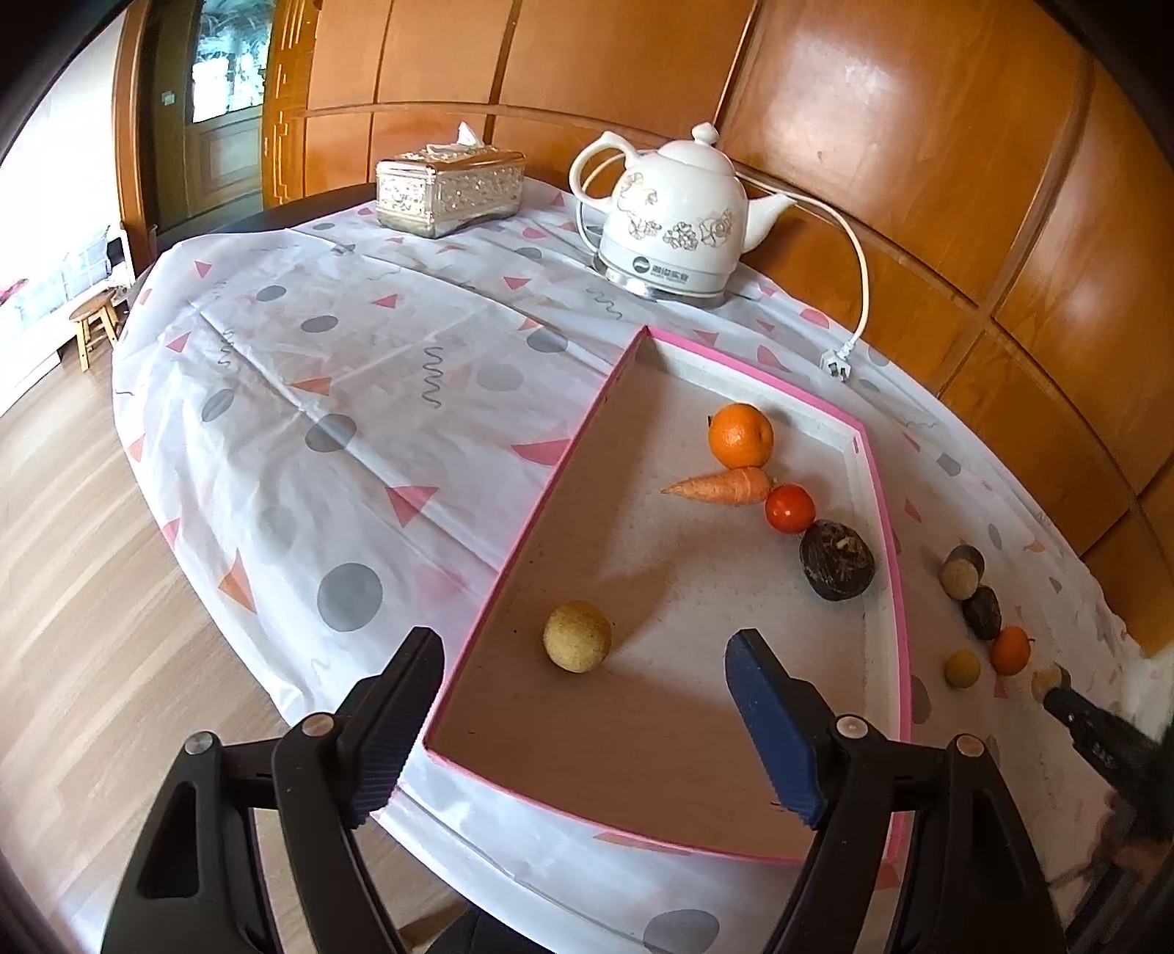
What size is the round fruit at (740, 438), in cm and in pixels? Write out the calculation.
Real span ≈ 3.7 cm
Edges: (740, 403), (740, 467)
Apparent span = 467 − 403 = 64 px
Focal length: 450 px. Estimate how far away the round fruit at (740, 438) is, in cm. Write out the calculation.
Distance = focal length × real span ÷ apparent span = 450 × 3.7 ÷ 64 = 26.0 cm
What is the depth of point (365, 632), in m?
0.162
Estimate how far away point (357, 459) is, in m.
0.212
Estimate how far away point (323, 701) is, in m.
0.160
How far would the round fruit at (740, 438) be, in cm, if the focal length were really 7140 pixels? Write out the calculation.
Distance = focal length × real span ÷ apparent span = 7140 × 3.7 ÷ 64 = 412.8 cm
